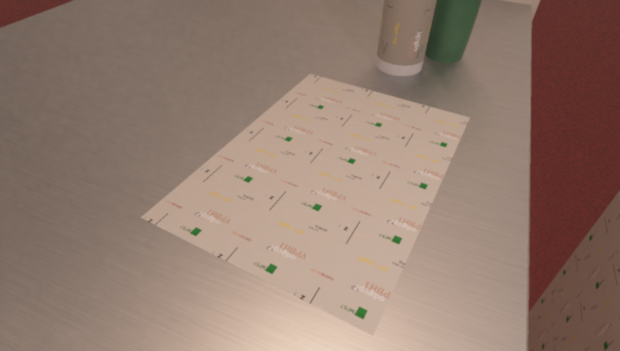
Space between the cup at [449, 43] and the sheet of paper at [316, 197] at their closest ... 12.4 cm
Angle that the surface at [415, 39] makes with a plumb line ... 0 deg
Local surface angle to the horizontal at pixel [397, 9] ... 90 deg
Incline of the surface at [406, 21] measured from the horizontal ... 90 deg
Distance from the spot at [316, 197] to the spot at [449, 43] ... 32.9 cm
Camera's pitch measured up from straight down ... 48 deg
